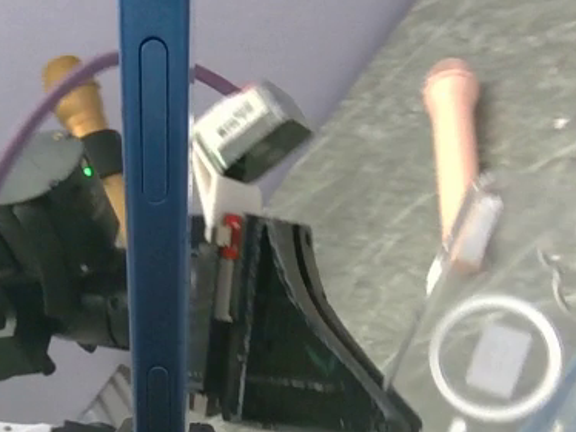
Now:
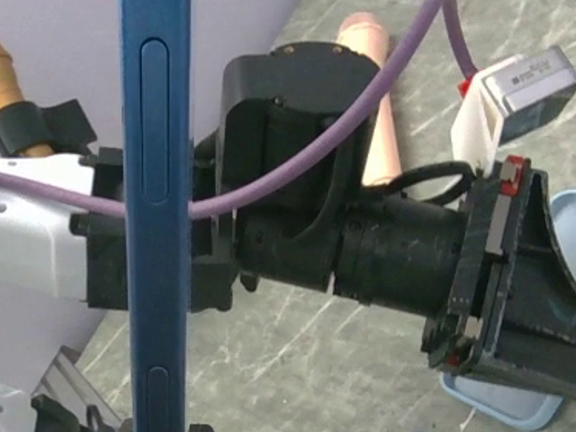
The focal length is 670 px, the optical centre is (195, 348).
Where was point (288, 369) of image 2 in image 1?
hidden
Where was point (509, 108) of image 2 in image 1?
moved
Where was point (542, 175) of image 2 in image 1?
moved
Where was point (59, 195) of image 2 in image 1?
moved
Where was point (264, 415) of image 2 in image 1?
out of view
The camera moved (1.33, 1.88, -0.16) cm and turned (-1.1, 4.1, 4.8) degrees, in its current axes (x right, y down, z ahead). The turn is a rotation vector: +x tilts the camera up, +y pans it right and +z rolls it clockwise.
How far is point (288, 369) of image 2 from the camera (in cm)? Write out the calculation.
In image 1: hidden, so can't triangulate
Depth: about 55.7 cm
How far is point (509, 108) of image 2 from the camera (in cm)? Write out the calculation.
In image 1: it moved, so can't triangulate
Depth: about 31.9 cm
